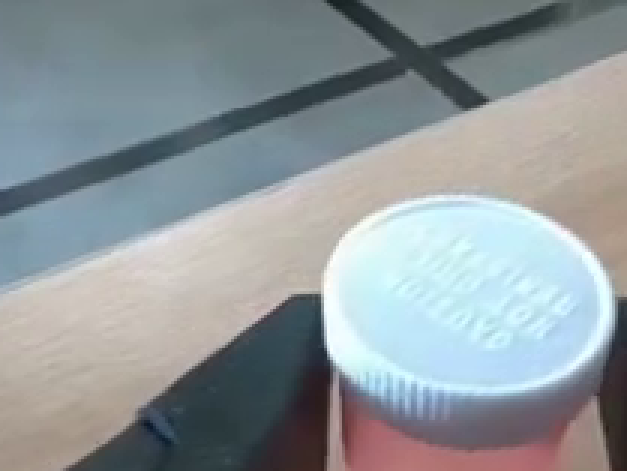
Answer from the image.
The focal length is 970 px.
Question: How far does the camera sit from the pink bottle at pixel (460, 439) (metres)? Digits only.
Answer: 0.088

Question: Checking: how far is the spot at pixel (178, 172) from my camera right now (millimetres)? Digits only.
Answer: 1760

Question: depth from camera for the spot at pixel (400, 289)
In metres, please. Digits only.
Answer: 0.093

